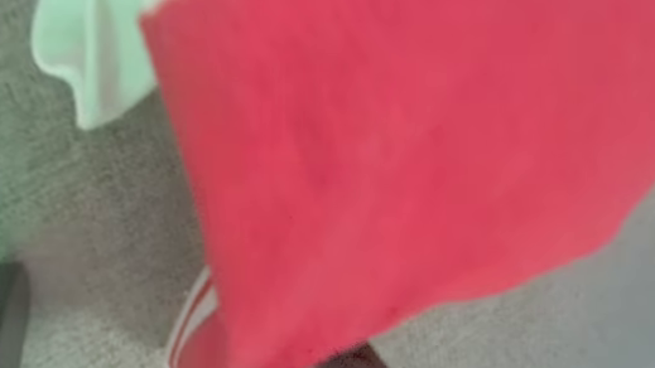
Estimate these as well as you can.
The point at (13, 62) is at a depth of 8.9 cm.
The picture puts the point at (18, 194) at a depth of 9.4 cm.
Looking through the camera, the point at (120, 144) is about 10.7 cm away.
Seen from the camera, the point at (152, 247) lies at a depth of 11.7 cm.
For the point at (603, 356) versus the point at (152, 175), the deeper object is the point at (603, 356).
